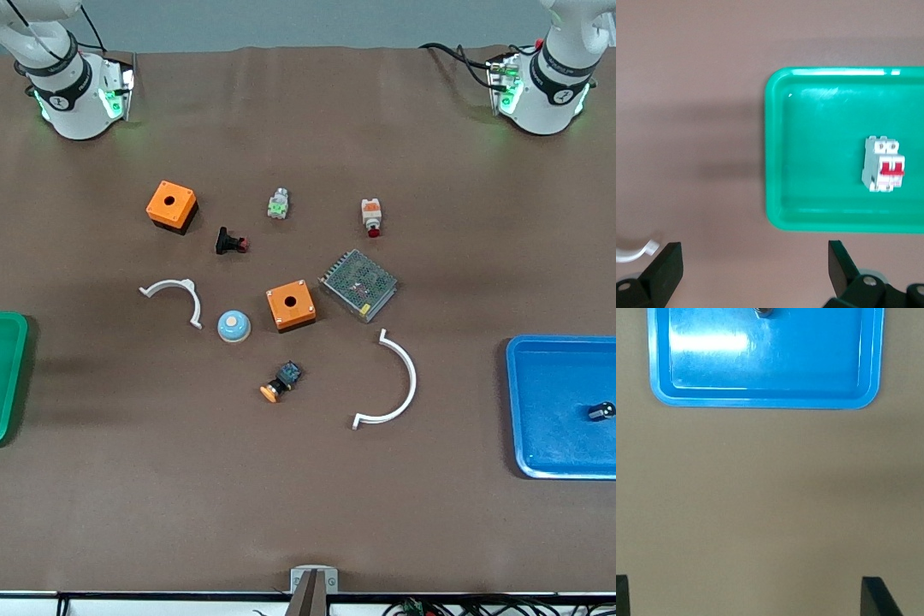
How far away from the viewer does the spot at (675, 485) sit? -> Approx. 24.9 in
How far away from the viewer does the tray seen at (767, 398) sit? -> Approx. 22.8 in
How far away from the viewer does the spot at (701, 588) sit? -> Approx. 26.4 in
